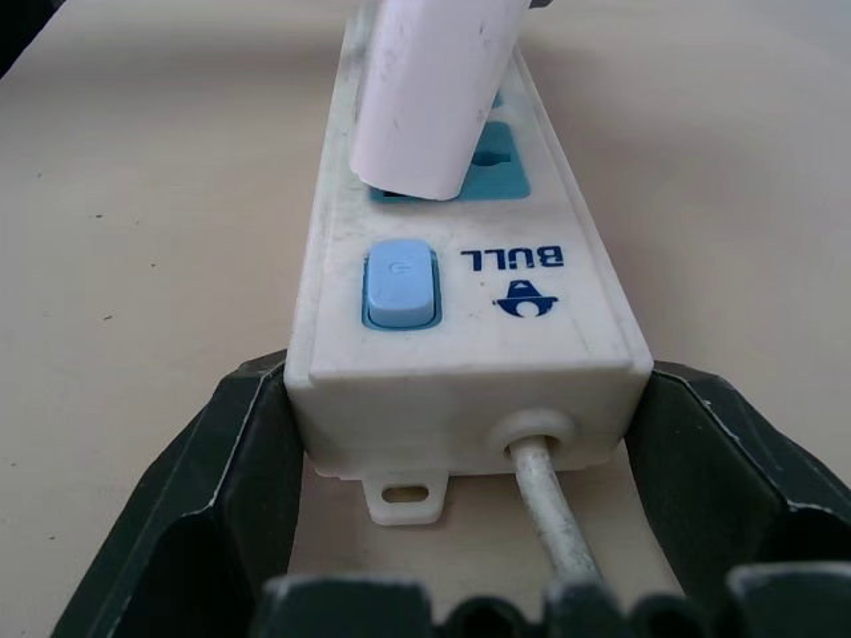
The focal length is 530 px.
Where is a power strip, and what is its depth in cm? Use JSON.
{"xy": [415, 384], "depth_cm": 7.7}
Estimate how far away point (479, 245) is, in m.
0.094
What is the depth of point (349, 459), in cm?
8.9
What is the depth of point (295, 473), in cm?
8.3
